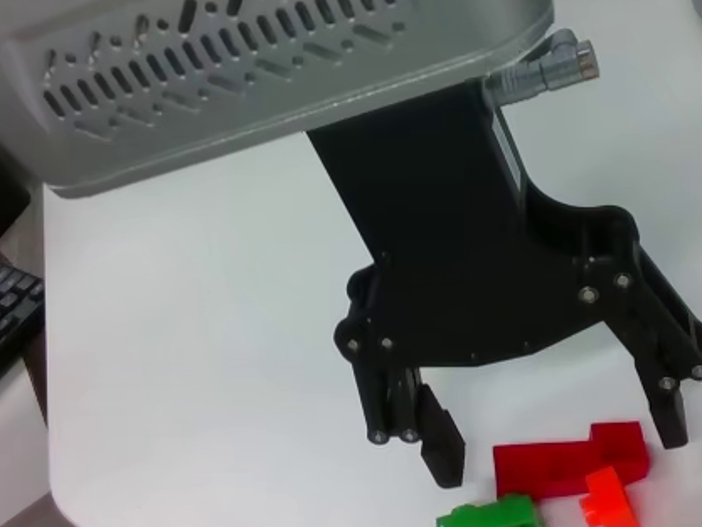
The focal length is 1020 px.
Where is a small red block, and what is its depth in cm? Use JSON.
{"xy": [622, 447], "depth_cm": 31.7}
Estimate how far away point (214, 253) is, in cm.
46.8
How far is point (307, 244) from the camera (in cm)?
44.7
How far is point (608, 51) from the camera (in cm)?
45.9
